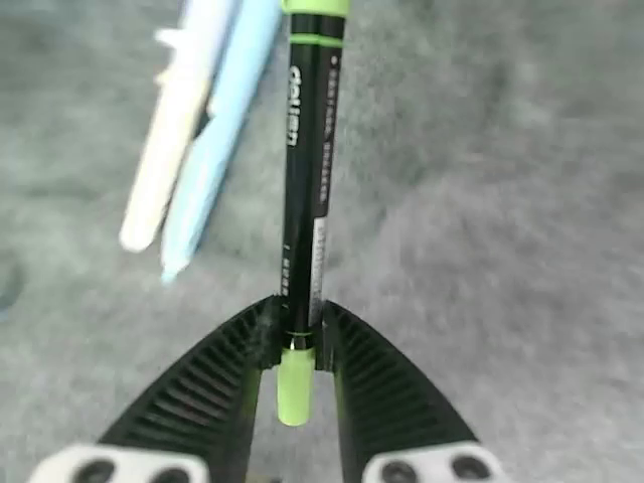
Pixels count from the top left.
From where the picture was taken, the black-green pen near (x=305, y=171) is about four inches away.
For point (x=628, y=217) versus point (x=382, y=360), closer to the camera is point (x=382, y=360).
The depth at point (x=321, y=391) is eight inches.
Comparing how far point (x=175, y=235) and point (x=373, y=26) are from the camera, the farther is point (x=175, y=235).
